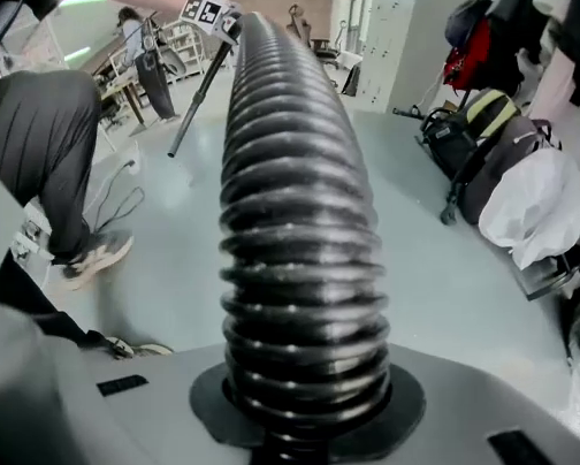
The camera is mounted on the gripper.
I'm trying to figure out if the spot at pixel column 151, row 244 or the spot at pixel column 375, row 142 is closer to the camera. Which?
Answer: the spot at pixel column 151, row 244
how far away is the spot at pixel column 464, row 242 from the camera in this shot
A rough figure will do. Don't use digits.
Answer: forty centimetres
The spot at pixel column 162, row 187 closer than the spot at pixel column 472, row 218? (yes/no)
Answer: no
Depth of the spot at pixel column 394, row 197 from the viewer? A rough figure will do. Don't use digits.
Answer: fifty-two centimetres
How long would a straight line from the spot at pixel column 162, row 187 to the spot at pixel column 394, row 197 be? A rough figure will do. Don't use digits.
Answer: eighty-seven centimetres
what is distance between the spot at pixel column 464, row 242 and the spot at pixel column 151, row 244
A rough figure will do. Don't use digits.
Answer: one hundred one centimetres
The spot at pixel column 428, row 317 — depth? A rough figure will do. Don't use digits.
Answer: thirty-one centimetres
